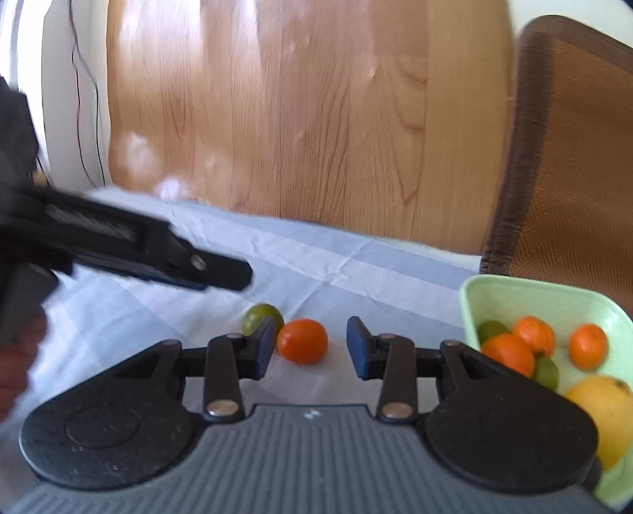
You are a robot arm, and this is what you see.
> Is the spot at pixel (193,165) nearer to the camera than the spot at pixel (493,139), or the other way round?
The spot at pixel (493,139)
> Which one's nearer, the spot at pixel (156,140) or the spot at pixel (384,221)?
The spot at pixel (384,221)
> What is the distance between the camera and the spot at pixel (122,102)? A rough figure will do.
51cm
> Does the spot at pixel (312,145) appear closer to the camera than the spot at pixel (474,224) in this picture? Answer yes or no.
No
